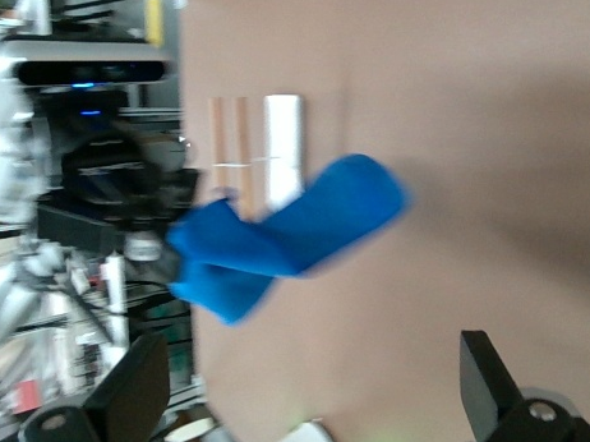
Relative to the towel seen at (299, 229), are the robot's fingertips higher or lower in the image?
In the image, the robot's fingertips appear lower than the towel seen at (299, 229).

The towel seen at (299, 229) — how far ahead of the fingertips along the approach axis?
0.276 metres ahead.

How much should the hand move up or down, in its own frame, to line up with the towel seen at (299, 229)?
It's 0.034 metres down.

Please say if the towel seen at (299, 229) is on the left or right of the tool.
Easy: left.

